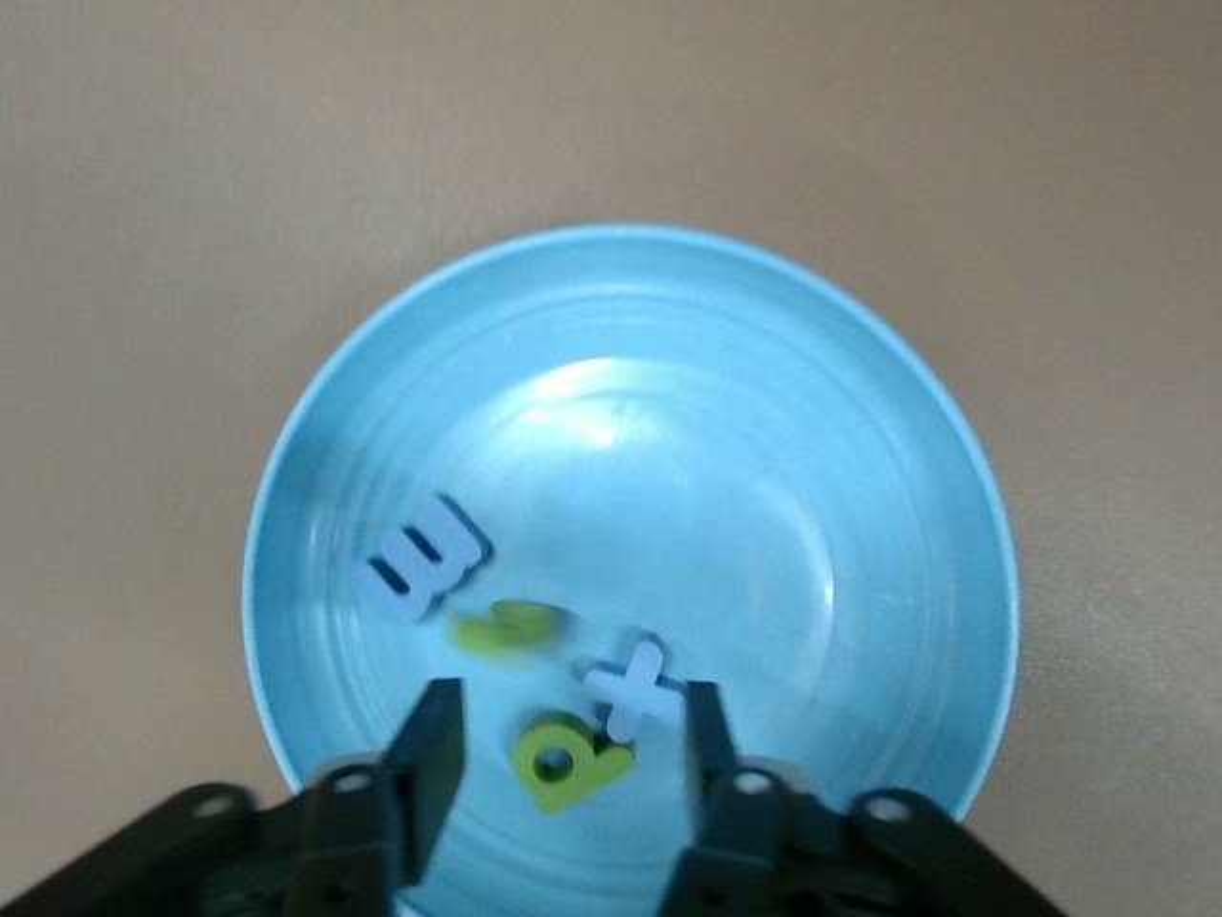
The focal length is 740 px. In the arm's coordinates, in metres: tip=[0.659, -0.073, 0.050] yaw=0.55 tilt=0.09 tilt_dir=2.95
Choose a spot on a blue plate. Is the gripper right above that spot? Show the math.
Blue plate: at (841, 480)
Going straight down, the gripper lands at: (589, 688)
Error right in the picture ≈ 0.069 m
Error up in the picture ≈ 0.056 m
Picture right, in the arm's axes = (cos(yaw), sin(yaw)) = (cos(0.55), sin(0.55)) = (0.853, 0.523)
Picture up, in the arm's axes = (-sin(yaw), cos(yaw)) = (-0.523, 0.853)
Move = error right · picture right + error up · picture up = 0.069 · (0.853, 0.523) + 0.056 · (-0.523, 0.853) = (0.030, 0.084) m
Goal = tip + move = (0.659, -0.073) + (0.030, 0.084) = (0.689, 0.011) m
Length of the move = √(0.030² + 0.084²) = 0.089 m
Lined up (within 0.02 m)? 0.089 ≥ 0.02, so no
